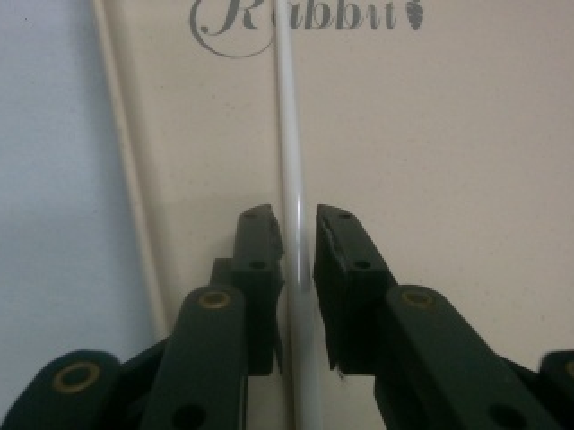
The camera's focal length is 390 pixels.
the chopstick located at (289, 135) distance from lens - 12.8 cm
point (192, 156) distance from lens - 11.5 cm
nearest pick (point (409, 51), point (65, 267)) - point (65, 267)
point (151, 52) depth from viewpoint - 11.9 cm
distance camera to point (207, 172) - 11.5 cm
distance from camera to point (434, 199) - 14.3 cm
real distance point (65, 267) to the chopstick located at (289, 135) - 7.7 cm
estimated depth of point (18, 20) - 10.9 cm
